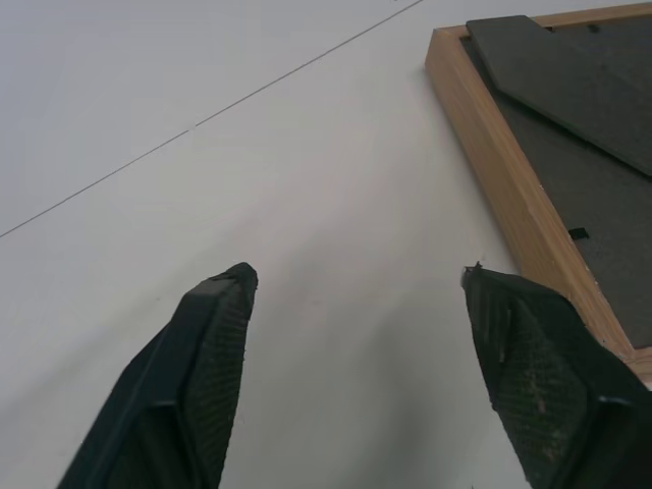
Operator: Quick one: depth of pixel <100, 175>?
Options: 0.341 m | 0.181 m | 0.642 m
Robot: 0.181 m
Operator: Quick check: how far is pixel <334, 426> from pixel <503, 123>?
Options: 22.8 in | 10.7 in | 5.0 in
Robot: 5.0 in
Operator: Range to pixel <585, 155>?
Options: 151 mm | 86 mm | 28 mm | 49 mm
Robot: 151 mm
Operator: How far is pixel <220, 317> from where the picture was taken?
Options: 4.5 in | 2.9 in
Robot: 2.9 in
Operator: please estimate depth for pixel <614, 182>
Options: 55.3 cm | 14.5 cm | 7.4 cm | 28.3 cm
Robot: 14.5 cm
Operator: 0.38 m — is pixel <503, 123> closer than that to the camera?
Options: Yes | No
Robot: Yes
